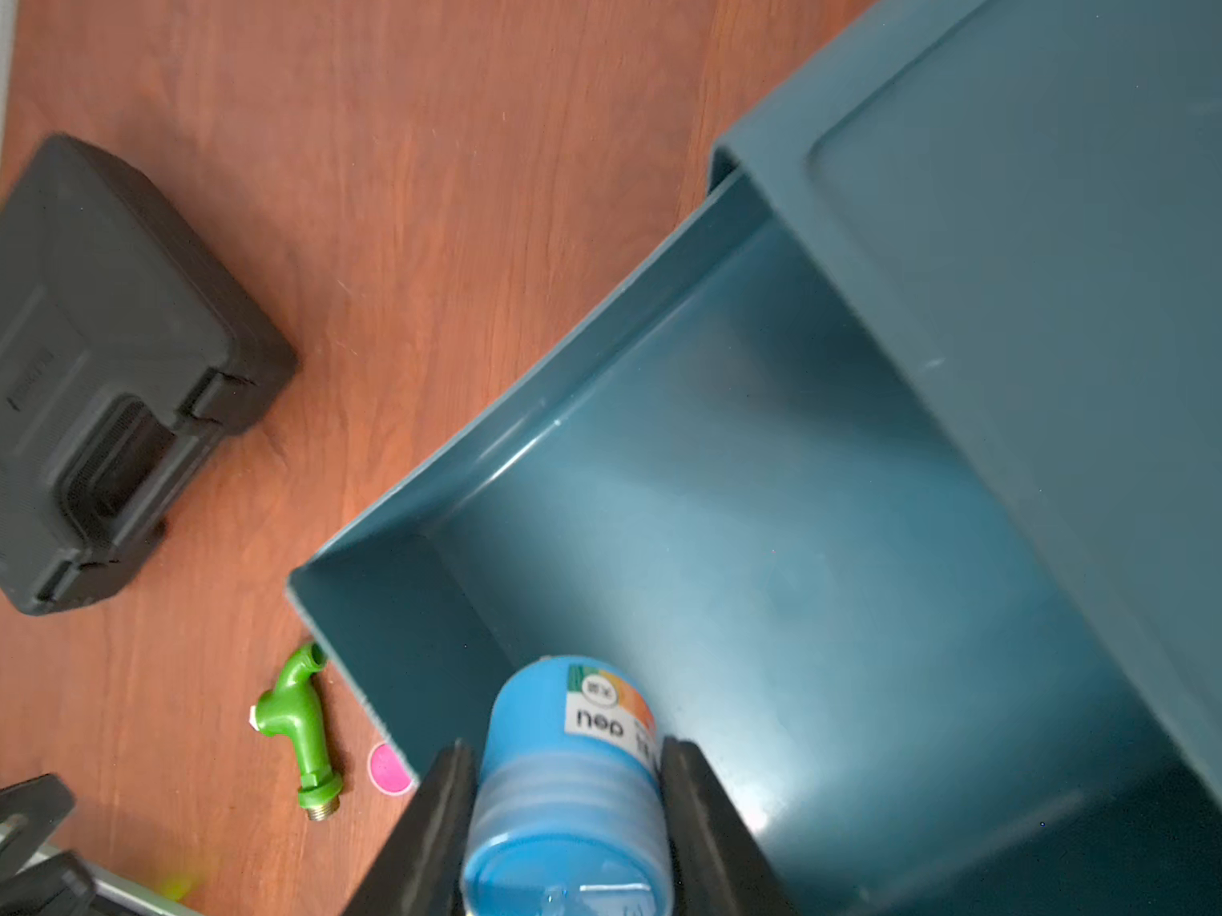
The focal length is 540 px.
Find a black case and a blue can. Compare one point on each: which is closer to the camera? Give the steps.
Black case: at (96, 352), depth ≈ 32.3 cm
Blue can: at (556, 763), depth ≈ 8.4 cm
Comparison: 8.4 < 32.3
Closer to the camera: blue can
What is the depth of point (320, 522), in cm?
36.5
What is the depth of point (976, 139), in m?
0.10
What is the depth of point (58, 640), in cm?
41.5
